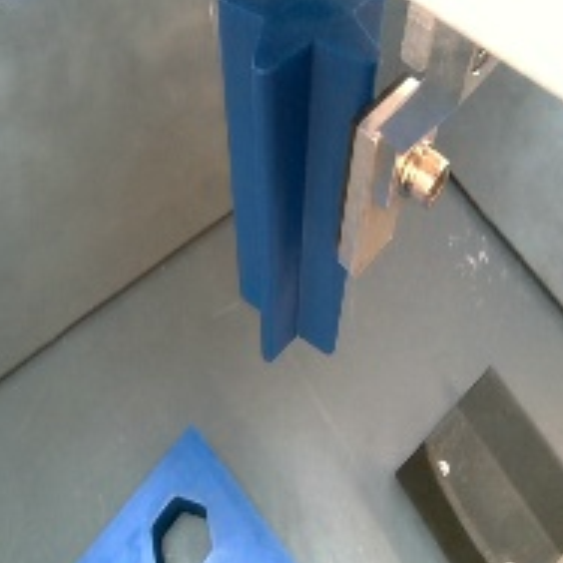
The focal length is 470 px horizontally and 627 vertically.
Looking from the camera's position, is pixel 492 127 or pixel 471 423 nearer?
pixel 471 423

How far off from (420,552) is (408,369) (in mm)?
121

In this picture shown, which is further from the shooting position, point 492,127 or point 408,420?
point 492,127

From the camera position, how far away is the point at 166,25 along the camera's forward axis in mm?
424

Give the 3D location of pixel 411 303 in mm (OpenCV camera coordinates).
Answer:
(131, 17, 472)

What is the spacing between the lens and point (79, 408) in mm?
406

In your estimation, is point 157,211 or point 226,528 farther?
point 157,211

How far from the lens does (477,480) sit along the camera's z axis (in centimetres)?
40.2

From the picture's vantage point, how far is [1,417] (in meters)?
0.398

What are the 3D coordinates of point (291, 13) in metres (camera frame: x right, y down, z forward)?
(0.003, -0.051, 0.118)

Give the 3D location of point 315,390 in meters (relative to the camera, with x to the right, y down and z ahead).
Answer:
(0.031, 0.075, 0.430)

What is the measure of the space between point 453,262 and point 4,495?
0.448 m

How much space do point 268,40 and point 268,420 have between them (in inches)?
13.12

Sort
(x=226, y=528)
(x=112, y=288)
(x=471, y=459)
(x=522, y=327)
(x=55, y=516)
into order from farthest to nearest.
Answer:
(x=522, y=327), (x=112, y=288), (x=471, y=459), (x=55, y=516), (x=226, y=528)

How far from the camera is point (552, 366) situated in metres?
0.457

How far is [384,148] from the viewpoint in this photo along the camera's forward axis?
0.345 ft

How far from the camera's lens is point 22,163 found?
385mm

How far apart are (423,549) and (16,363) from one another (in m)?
0.370

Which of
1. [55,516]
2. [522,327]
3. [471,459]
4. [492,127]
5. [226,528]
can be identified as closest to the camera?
[226,528]

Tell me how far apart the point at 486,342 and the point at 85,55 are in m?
0.420

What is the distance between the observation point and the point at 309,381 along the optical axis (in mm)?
432

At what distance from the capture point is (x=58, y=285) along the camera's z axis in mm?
417

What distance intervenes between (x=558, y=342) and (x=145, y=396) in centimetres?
40.2
